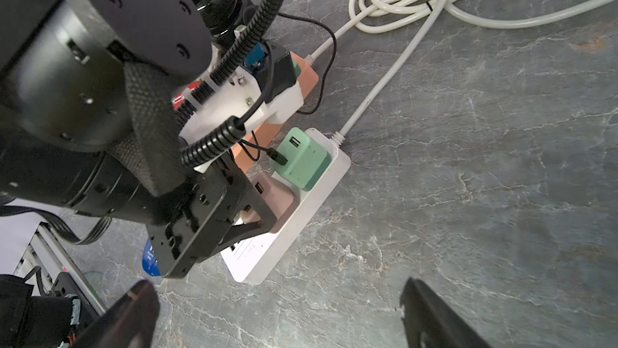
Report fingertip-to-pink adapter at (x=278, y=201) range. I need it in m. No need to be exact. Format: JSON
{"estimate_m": 0.16}
